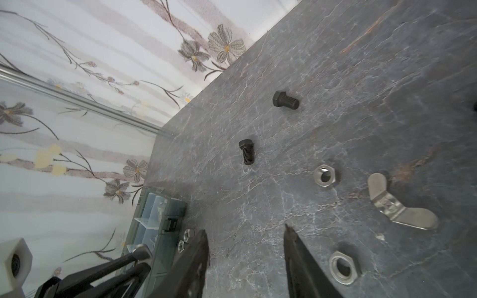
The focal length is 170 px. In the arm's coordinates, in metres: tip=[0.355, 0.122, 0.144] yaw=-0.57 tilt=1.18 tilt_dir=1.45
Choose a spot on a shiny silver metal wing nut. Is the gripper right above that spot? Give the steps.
Shiny silver metal wing nut: at (418, 217)
Where the gripper would land: (336, 241)
Offset right in the image ≈ 0.070 m
Offset up in the image ≈ 0.013 m
Image right, in the arm's axes = (cos(yaw), sin(yaw)) = (cos(-0.57), sin(-0.57)) = (0.842, -0.540)
Image up, in the arm's axes = (-sin(yaw), cos(yaw)) = (0.540, 0.842)
Move = offset right * image right + offset up * image up = 0.070 * (0.842, -0.540) + 0.013 * (0.540, 0.842) = (0.066, -0.027) m
New position = tip + move = (0.355, 0.122) + (0.066, -0.027) = (0.421, 0.095) m
Distance to move = sqrt(0.066^2 + (-0.027)^2) = 0.071 m
Lined up (within 0.02 m)? 0.071 >= 0.02, so no
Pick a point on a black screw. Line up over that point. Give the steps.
Black screw: at (282, 100)
Where the gripper would land: (336, 241)
Offset right in the image ≈ -0.026 m
Offset up in the image ≈ 0.184 m
Image right, in the arm's axes = (cos(yaw), sin(yaw)) = (cos(-0.57), sin(-0.57)) = (0.842, -0.540)
Image up, in the arm's axes = (-sin(yaw), cos(yaw)) = (0.540, 0.842)
Move = offset right * image right + offset up * image up = -0.026 * (0.842, -0.540) + 0.184 * (0.540, 0.842) = (0.077, 0.169) m
New position = tip + move = (0.355, 0.122) + (0.077, 0.169) = (0.432, 0.291) m
Distance to move = sqrt(0.077^2 + 0.169^2) = 0.186 m
Lined up before moving (within 0.02 m)? 0.186 >= 0.02, so no
